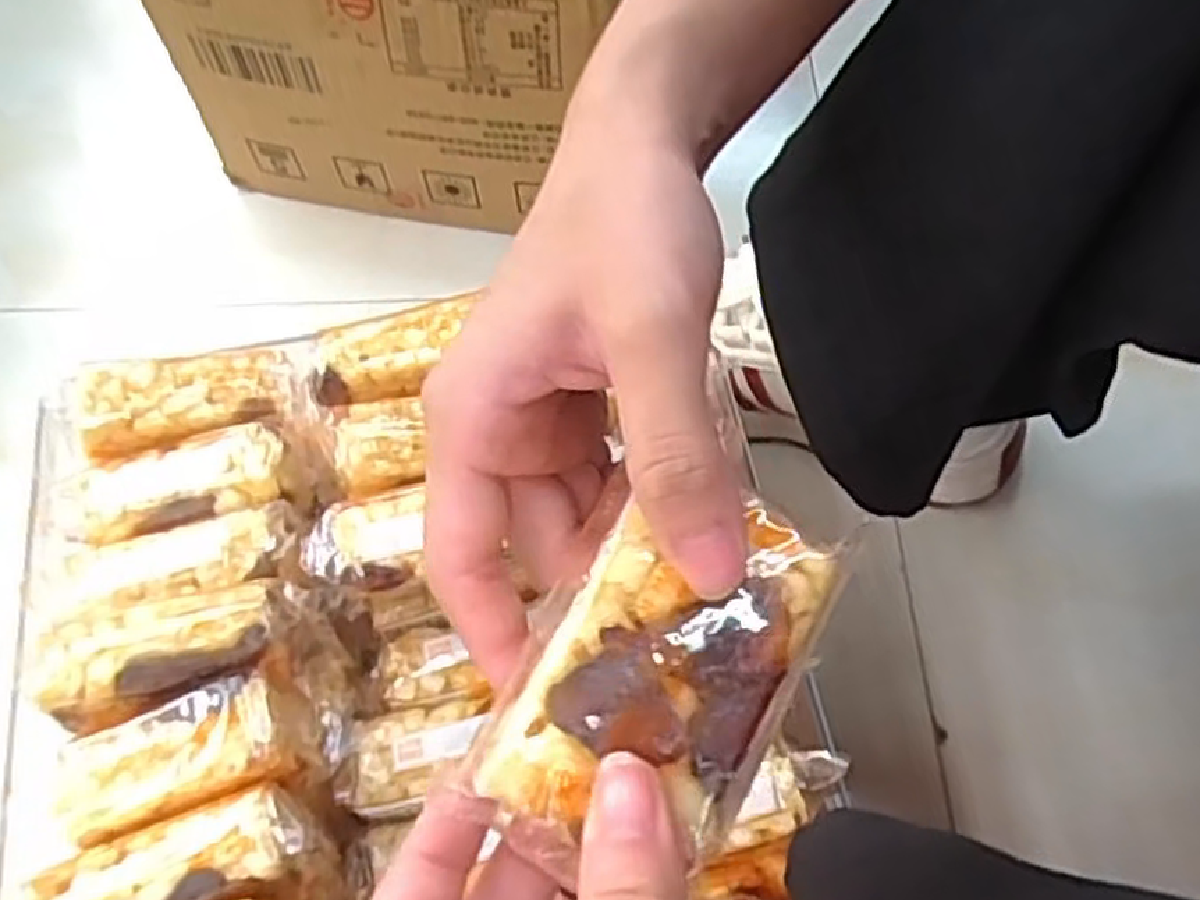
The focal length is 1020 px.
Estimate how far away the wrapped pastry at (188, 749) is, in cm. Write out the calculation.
Edge pixels: (50, 796), (316, 715)
True size ≈ 9.2 cm
Size in pixels = √((316 − 50)² + (796 − 715)²) = 278 px
Depth = focal length × true size ÷ size in pixels = 1020 × 9.2 ÷ 278 = 33.8 cm
